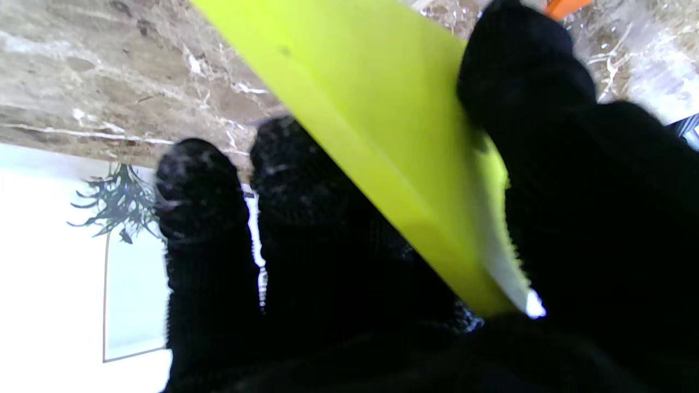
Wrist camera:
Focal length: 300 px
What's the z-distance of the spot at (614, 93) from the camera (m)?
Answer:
0.408
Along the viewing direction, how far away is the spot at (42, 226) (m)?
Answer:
0.272
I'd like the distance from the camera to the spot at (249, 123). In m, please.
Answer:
0.331
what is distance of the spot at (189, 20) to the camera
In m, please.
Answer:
0.213
